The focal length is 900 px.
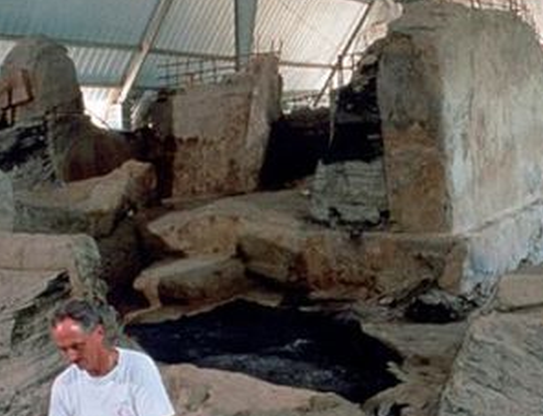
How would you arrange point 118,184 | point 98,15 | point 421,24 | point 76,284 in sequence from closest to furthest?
point 76,284 < point 421,24 < point 118,184 < point 98,15

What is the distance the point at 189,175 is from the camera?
11242 mm

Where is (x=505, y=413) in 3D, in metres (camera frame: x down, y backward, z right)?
(0.98, -4.20, 1.12)

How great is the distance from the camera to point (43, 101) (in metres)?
10.8

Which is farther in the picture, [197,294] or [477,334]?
[197,294]

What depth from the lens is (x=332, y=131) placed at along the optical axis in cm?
862

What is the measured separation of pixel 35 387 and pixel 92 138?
6048 millimetres

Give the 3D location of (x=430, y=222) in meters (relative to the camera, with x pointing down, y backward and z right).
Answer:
(0.13, -7.80, 1.39)

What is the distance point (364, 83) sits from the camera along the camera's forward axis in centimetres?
848

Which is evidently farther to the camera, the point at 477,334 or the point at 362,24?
the point at 362,24

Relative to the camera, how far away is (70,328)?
3.96 m

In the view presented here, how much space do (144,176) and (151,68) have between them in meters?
12.2

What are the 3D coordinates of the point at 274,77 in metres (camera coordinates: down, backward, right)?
(-1.60, -11.20, 0.04)

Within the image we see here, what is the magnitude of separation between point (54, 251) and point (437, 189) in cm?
333

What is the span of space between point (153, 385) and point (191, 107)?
7.47m

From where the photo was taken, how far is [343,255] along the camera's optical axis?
8199mm

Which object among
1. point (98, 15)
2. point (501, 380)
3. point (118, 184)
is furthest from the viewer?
point (98, 15)

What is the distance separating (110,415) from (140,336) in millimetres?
3004

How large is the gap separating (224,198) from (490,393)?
619 centimetres

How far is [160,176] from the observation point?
1151cm

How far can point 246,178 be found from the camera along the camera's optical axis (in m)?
10.8

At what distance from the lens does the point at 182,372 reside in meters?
5.72

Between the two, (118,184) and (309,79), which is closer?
(118,184)
